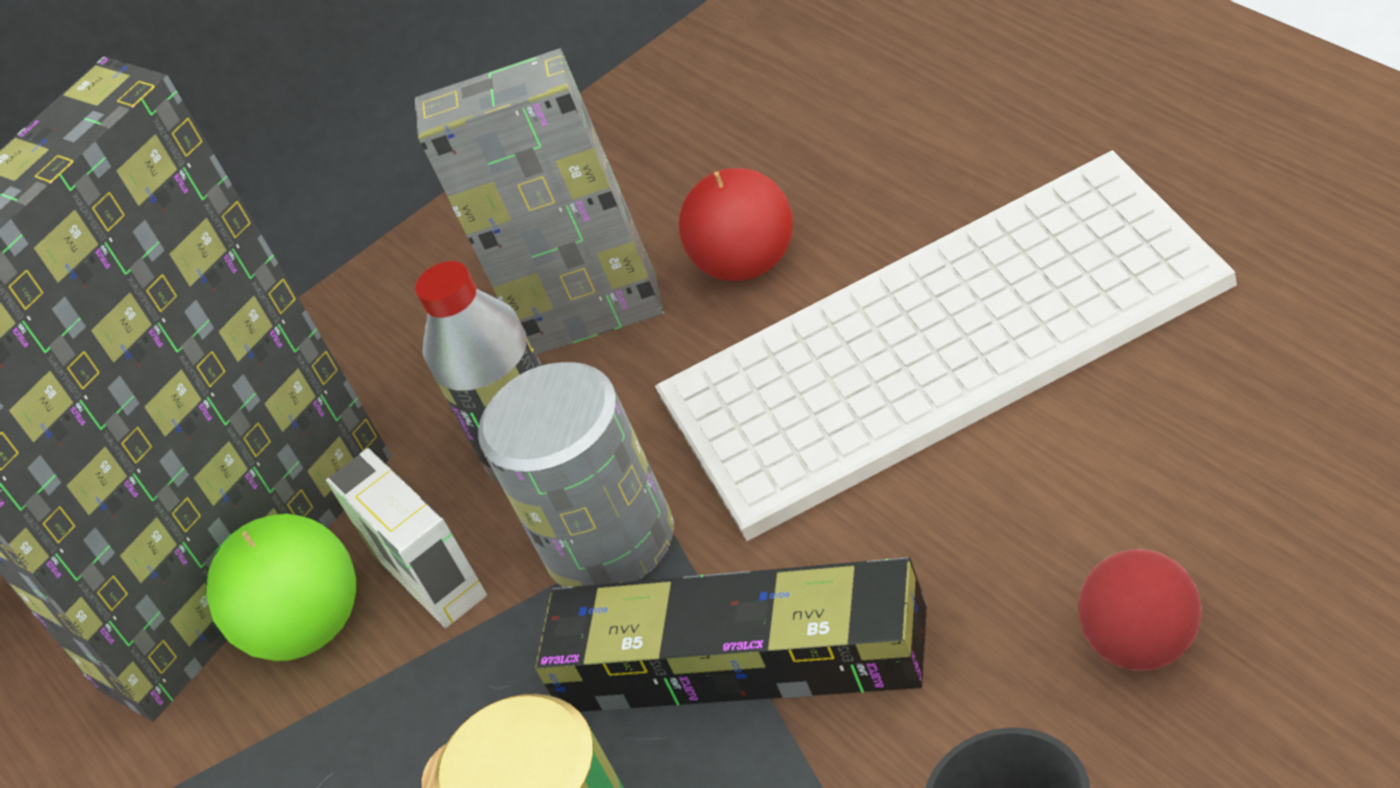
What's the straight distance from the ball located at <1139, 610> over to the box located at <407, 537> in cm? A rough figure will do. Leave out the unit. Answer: 38
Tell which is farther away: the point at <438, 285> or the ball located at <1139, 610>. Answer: point at <438, 285>
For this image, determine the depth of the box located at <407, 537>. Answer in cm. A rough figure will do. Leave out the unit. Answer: 111
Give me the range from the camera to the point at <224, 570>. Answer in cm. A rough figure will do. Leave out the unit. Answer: 113
